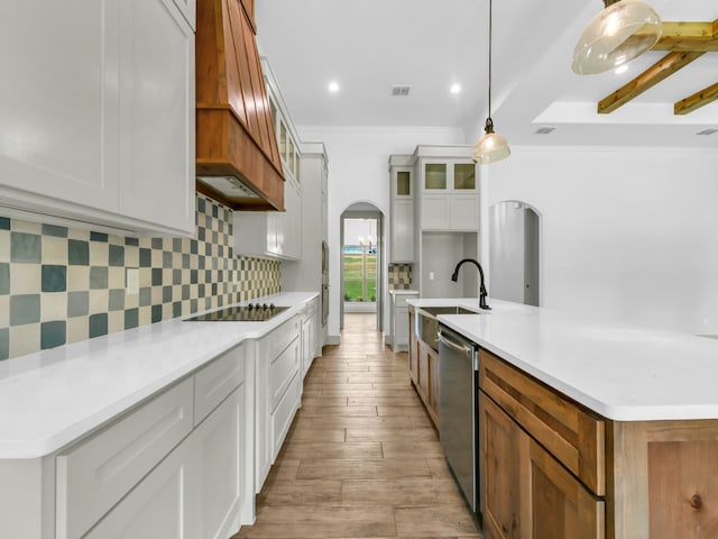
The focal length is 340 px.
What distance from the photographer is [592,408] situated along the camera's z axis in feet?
2.48

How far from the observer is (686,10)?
2.76 metres

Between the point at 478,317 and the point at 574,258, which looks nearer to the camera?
the point at 478,317

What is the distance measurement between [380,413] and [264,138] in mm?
2302

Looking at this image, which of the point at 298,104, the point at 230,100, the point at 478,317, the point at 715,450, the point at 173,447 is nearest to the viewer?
the point at 715,450

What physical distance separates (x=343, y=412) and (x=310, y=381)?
880 millimetres

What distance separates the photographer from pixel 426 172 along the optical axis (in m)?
4.96

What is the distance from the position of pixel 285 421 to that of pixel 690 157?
7245 millimetres

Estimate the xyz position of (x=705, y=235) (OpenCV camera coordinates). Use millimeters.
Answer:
(5553, -549, 5438)

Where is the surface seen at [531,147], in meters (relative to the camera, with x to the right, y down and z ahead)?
(2.74, -1.94, 5.40)

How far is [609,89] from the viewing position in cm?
407

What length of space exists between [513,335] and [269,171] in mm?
1809

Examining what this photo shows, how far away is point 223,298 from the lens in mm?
2588

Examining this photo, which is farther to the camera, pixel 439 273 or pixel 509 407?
pixel 439 273

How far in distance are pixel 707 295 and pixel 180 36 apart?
24.7 feet

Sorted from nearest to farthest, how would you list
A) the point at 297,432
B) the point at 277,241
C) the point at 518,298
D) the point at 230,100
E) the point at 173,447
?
1. the point at 173,447
2. the point at 230,100
3. the point at 297,432
4. the point at 277,241
5. the point at 518,298

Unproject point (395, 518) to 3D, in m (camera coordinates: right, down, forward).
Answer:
(0.18, 1.21, 1.66)

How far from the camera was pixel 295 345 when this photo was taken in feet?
8.55

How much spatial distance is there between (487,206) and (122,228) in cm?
486

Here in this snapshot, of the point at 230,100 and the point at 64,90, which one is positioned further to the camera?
the point at 230,100

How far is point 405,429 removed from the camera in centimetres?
256

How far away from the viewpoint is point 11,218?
1.05 meters

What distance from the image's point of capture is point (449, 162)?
495cm
